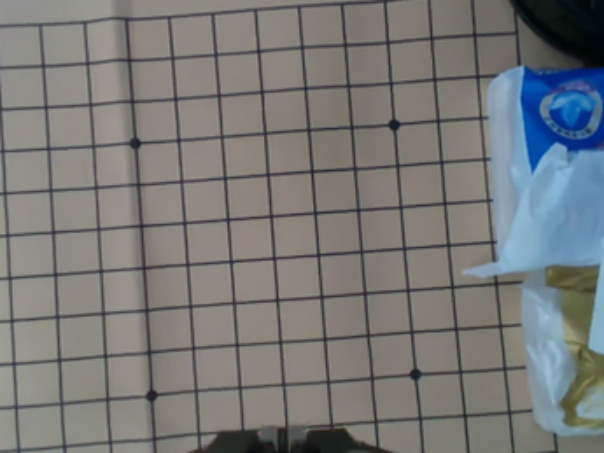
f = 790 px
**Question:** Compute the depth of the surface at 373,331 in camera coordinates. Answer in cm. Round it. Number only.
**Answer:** 42

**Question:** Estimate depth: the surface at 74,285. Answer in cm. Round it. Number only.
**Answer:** 42

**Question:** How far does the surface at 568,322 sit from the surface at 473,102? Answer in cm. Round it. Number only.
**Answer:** 13

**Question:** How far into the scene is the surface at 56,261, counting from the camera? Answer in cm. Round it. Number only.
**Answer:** 42

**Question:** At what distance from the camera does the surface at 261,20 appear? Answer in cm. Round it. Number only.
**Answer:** 43

